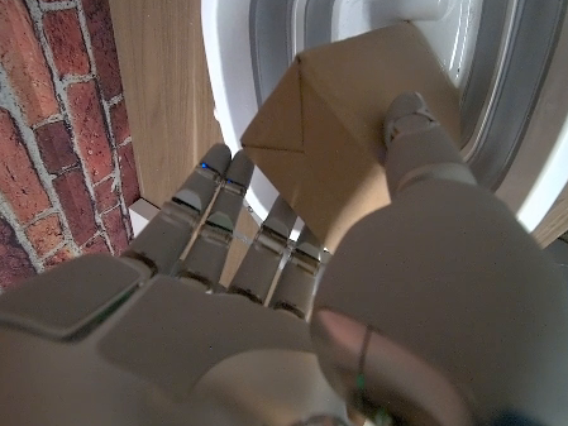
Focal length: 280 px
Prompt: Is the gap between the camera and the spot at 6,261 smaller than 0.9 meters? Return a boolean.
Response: True

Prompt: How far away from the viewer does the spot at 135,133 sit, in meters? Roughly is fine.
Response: That's 0.60 meters.

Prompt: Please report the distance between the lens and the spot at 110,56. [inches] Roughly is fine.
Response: I'd say 20 inches.

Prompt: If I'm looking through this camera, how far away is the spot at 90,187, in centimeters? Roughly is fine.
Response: It's about 58 centimeters away.

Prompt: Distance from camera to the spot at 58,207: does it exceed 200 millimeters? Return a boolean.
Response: True

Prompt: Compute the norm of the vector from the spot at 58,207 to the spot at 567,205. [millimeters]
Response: Somewhere around 785 millimeters.

